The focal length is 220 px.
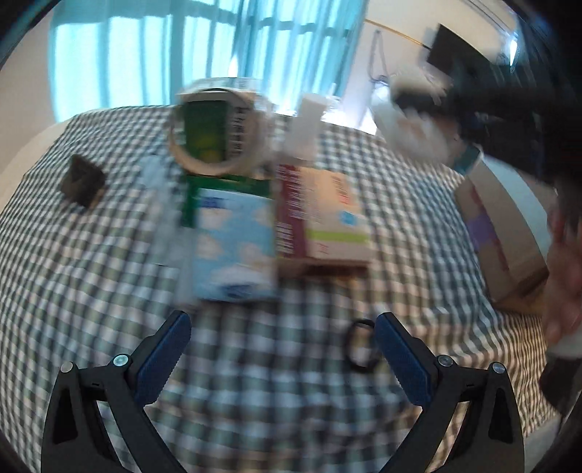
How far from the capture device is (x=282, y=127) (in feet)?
0.927

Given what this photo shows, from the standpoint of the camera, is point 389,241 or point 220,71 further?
point 220,71

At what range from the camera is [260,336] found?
135 millimetres

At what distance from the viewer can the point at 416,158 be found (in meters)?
0.103

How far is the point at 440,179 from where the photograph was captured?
0.298 meters

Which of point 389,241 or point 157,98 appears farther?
point 157,98

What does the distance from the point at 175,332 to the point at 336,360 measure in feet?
0.334

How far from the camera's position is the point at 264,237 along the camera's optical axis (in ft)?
0.443

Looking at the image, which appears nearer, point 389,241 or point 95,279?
point 95,279

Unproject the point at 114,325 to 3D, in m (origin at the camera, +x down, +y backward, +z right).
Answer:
(0.053, -0.116, -0.117)

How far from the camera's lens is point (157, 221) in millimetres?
171

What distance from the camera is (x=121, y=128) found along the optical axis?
0.772 feet

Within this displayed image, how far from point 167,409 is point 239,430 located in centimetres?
4.5

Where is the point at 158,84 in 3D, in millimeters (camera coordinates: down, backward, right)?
(-726, -673, -550)

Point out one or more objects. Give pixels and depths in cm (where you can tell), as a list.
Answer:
- light blue tissue pack (232, 244): 12.8 cm
- black ring (360, 346)
- green box (229, 186)
- white cylinder (309, 127): 18.0 cm
- tape roll (214, 131): 17.8 cm

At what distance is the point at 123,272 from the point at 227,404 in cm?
12.1

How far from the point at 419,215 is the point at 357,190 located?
3.42 inches

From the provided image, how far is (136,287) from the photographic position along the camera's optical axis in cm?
13.7
